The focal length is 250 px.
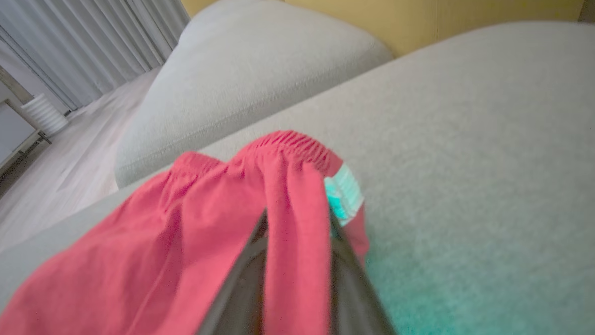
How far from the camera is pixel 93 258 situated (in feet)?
0.44

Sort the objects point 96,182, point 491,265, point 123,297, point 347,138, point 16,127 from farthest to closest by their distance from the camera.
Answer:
point 16,127
point 96,182
point 347,138
point 123,297
point 491,265

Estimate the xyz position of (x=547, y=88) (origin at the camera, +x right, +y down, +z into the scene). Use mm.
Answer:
(166, -53, 164)

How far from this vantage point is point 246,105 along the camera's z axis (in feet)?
1.35

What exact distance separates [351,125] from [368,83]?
7.7 cm

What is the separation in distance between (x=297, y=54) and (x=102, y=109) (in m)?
2.88

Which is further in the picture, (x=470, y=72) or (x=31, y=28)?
(x=31, y=28)

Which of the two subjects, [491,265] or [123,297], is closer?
[491,265]

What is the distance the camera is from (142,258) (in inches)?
4.90

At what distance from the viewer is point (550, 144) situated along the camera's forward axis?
0.427ft

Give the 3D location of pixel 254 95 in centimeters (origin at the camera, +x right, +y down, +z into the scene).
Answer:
(-7.0, -11.6, 41.6)

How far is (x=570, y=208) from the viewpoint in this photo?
102mm

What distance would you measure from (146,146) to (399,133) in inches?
16.24

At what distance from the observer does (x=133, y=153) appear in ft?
1.39

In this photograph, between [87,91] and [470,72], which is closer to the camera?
[470,72]

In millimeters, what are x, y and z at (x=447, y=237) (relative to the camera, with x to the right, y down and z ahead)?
(67, 31, 109)

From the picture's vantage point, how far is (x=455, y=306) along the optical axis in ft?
0.29

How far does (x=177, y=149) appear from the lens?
0.41 metres

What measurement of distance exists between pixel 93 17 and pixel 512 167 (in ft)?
12.59

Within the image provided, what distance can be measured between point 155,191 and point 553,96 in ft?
0.88

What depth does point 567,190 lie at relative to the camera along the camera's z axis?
0.11 meters

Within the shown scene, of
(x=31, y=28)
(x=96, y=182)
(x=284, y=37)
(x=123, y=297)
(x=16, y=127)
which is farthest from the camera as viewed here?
(x=31, y=28)

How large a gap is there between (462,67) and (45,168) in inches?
101.09
